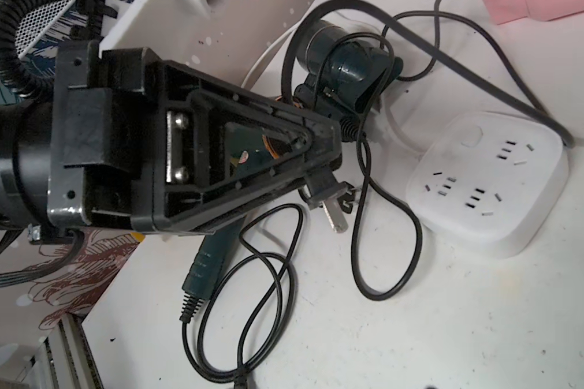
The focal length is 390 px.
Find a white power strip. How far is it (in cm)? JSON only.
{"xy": [488, 179], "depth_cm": 28.0}
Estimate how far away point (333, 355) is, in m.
0.312
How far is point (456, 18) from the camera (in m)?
0.442
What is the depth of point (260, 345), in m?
0.359
